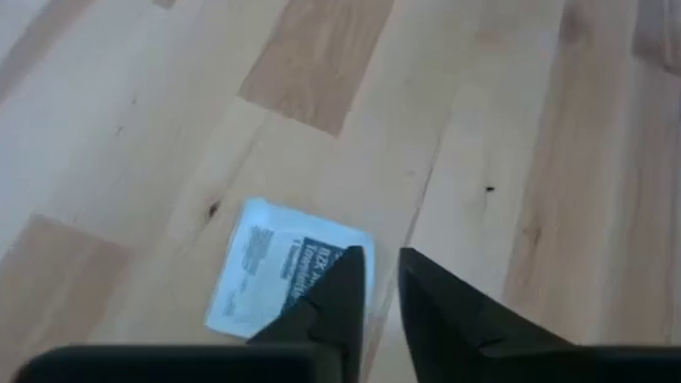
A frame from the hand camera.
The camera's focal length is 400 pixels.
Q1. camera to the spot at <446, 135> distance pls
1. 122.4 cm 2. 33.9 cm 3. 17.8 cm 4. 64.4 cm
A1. 3.

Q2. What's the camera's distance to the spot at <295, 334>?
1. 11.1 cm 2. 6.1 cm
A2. 2.

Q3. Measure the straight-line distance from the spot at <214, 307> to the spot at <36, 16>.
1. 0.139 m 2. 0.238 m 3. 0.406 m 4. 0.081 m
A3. 1.

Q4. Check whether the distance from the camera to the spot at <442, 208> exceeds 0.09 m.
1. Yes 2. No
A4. 1.

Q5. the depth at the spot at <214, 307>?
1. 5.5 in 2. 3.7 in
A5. 1.

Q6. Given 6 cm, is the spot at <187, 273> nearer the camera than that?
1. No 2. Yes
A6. 1.

